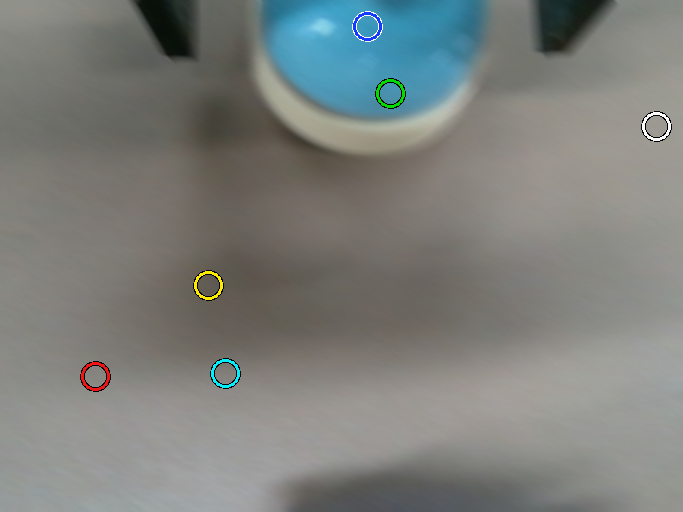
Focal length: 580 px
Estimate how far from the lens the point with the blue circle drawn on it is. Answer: Roughly 13 cm.
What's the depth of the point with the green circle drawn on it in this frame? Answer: 14 cm.
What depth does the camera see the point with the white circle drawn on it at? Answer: 18 cm, roughly.
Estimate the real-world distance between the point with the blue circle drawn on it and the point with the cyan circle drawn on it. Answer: I'd say 9 cm.
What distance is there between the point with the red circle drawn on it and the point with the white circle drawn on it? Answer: Looks like 17 cm.
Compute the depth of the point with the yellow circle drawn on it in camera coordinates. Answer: That's 14 cm.
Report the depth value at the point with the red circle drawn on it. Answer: About 13 cm from the camera.
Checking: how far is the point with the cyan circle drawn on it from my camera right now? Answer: The depth is 14 cm.
